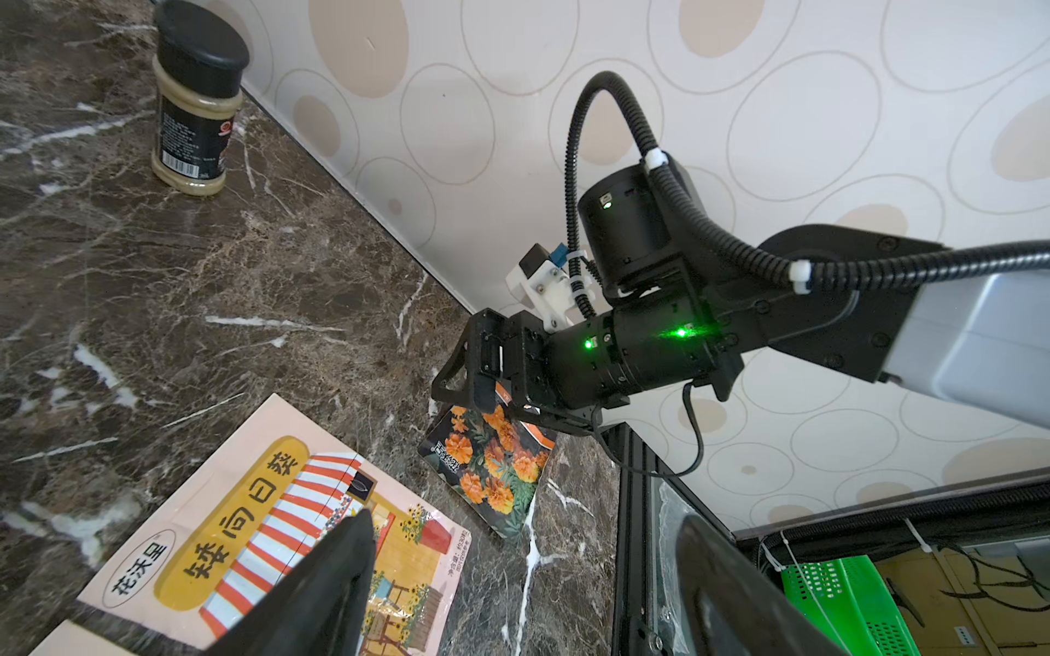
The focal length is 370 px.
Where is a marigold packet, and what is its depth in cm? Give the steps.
Pixel: (486, 452)
Endpoints: (445, 413), (535, 490)
Size in pixels = sqrt((535 - 445)**2 + (490 - 413)**2) = 118 px
Real size ~ 11.1 cm
Distance = focal length * real size / size in pixels = 370 * 11.1 / 118 = 34.8 cm
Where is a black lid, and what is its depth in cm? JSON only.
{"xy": [202, 51], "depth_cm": 19.8}
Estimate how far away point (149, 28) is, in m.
0.304
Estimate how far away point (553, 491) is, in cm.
36.9
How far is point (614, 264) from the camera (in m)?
0.228
